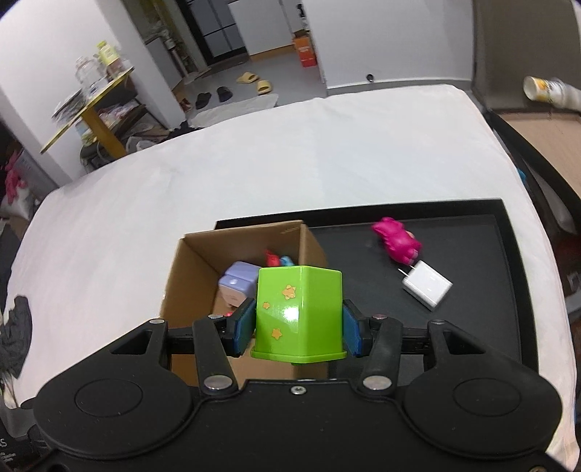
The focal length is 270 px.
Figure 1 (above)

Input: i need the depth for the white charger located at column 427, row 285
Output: 27.4 cm
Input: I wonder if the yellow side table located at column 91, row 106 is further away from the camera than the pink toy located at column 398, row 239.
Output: yep
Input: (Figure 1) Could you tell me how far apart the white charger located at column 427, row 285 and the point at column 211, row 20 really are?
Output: 344.3 cm
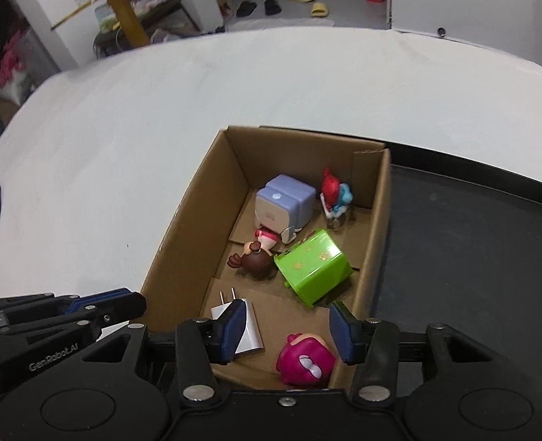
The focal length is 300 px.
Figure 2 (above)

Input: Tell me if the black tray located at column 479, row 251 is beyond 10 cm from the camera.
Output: yep
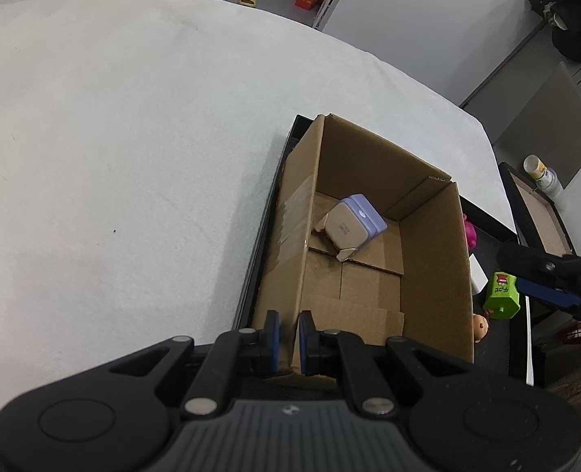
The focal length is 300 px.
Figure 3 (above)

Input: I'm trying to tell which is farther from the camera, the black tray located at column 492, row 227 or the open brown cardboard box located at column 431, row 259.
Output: the black tray
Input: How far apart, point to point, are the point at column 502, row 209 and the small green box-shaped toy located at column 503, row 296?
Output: 26.3 cm
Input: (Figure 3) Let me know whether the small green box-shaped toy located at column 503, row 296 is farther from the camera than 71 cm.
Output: nope
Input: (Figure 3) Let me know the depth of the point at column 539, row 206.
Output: 69.5 cm
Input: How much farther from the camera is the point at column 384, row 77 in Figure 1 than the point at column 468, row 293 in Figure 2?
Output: 106.8 cm
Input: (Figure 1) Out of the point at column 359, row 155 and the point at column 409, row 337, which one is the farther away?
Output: the point at column 359, row 155
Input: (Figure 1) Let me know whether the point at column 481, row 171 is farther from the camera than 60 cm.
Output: nope
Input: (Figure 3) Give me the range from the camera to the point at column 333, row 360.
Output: 9.6 cm
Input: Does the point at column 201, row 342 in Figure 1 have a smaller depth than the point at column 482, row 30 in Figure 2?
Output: yep
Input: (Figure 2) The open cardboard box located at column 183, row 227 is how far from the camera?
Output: 24.4 cm
